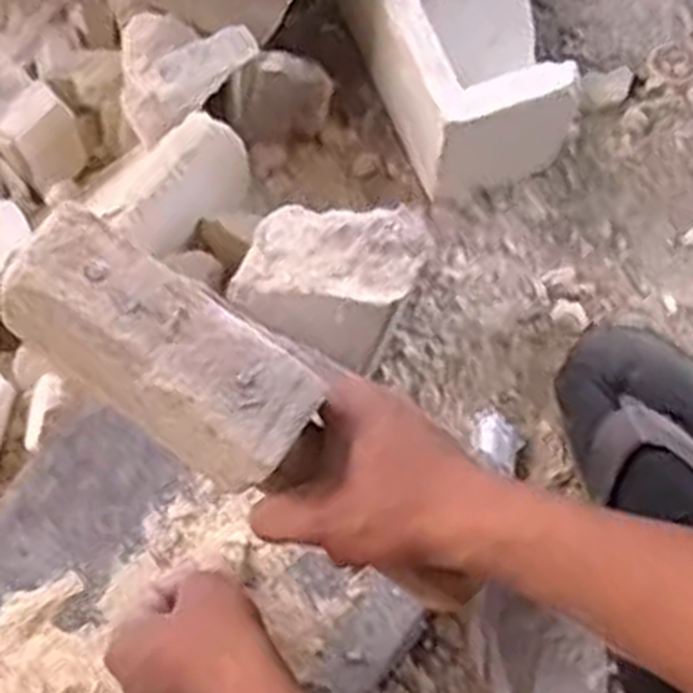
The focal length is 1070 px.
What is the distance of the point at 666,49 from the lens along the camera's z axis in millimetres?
816

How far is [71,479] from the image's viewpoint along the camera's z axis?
63.4cm

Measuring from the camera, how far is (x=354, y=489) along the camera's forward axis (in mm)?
460

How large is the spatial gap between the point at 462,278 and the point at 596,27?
0.224 metres

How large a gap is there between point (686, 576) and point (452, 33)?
468 mm

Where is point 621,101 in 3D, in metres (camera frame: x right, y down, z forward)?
(0.199, -0.174, 0.805)

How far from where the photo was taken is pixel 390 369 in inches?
29.01

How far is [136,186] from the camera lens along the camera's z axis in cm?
70.2

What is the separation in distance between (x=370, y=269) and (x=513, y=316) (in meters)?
0.129

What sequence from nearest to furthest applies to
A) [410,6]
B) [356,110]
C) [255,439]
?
1. [255,439]
2. [410,6]
3. [356,110]

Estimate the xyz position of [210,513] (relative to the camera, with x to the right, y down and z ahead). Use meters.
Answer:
(-0.080, 0.098, 0.623)

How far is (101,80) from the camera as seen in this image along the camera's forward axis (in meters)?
0.788

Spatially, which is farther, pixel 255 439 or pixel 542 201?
pixel 542 201

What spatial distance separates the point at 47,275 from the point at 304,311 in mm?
255

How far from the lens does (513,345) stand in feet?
2.430

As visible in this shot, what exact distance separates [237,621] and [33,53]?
487 mm

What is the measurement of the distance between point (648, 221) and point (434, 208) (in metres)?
0.151

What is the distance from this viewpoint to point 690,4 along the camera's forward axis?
0.835 m

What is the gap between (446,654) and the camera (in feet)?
2.103

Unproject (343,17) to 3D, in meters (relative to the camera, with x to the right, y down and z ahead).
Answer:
(-0.002, -0.245, 0.843)

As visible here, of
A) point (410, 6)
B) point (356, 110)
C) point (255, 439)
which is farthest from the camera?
point (356, 110)

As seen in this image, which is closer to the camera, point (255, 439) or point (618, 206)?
point (255, 439)
